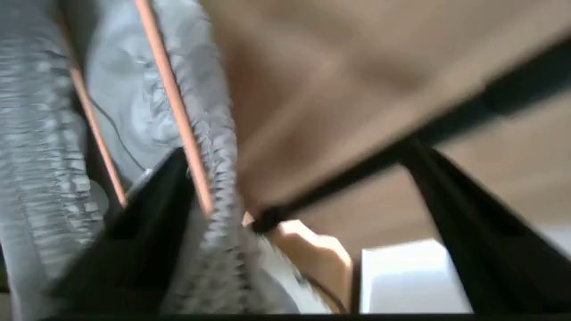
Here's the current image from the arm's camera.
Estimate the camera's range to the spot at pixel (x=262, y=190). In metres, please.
0.963

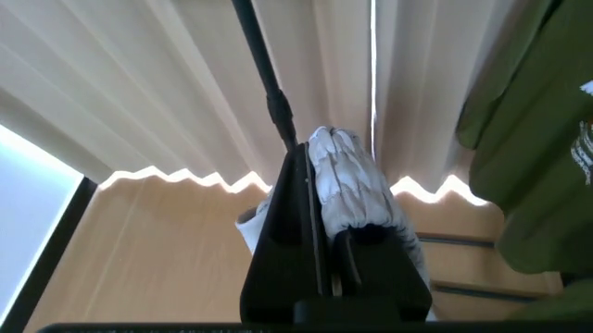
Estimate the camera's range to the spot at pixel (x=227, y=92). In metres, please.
0.806

